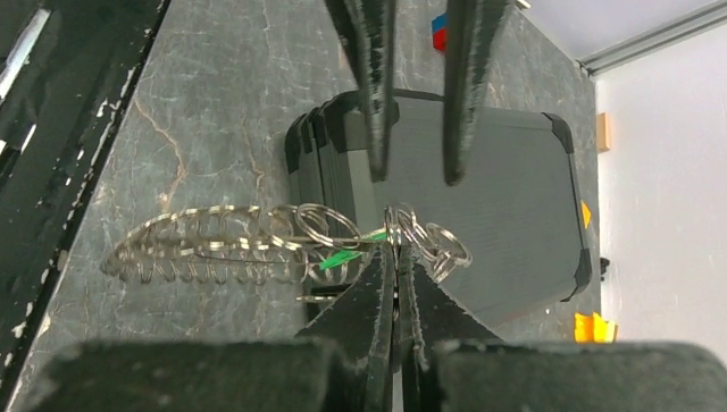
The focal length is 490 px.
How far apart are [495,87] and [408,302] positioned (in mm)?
638

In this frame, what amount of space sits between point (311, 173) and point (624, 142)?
67.8 cm

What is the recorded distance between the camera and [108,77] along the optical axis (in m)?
0.37

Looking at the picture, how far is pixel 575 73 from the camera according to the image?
84.9 centimetres

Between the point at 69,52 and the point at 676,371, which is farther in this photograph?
the point at 69,52

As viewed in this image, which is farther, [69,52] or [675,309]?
[675,309]

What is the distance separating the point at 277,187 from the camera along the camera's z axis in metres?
0.43

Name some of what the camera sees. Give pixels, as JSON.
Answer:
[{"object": "green tag", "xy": [350, 253]}]

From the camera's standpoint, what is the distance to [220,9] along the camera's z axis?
1.424 ft

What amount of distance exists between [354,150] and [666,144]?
0.66 meters

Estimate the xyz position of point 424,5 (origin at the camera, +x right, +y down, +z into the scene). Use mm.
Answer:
(78, -256, 615)

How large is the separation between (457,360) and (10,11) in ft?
1.33

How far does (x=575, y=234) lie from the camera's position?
21.21 inches

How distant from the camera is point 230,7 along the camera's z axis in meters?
0.44

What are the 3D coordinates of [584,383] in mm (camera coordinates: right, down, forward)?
(15, 12, 31)

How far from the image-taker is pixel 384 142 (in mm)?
134

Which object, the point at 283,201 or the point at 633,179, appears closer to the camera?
the point at 283,201

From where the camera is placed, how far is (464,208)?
0.42 m
